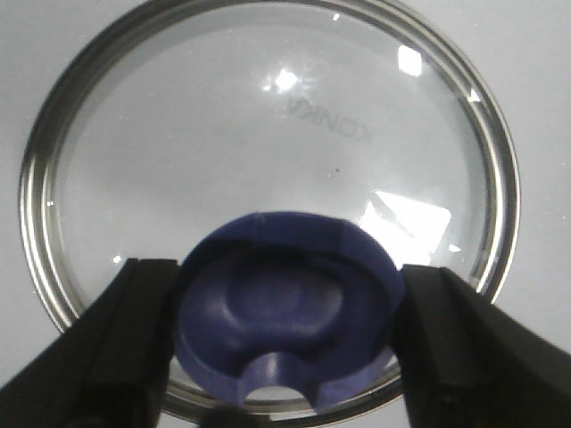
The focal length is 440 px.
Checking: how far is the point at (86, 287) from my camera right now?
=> 16.7cm.
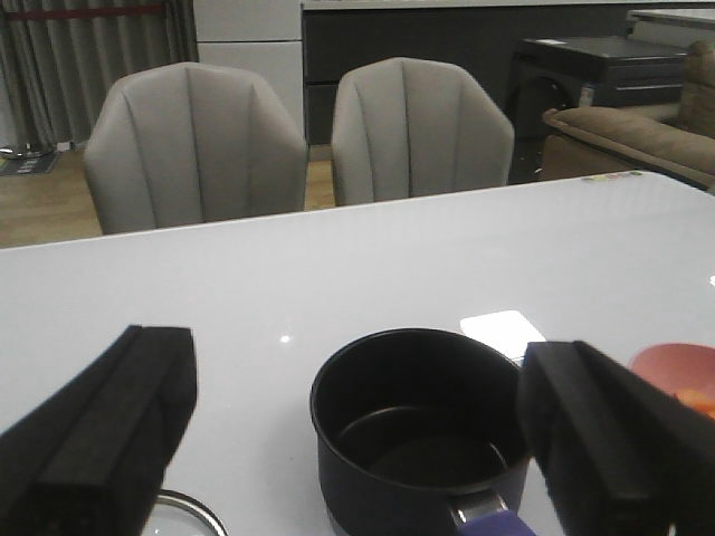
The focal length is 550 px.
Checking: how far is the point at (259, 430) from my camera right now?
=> 47.6cm.
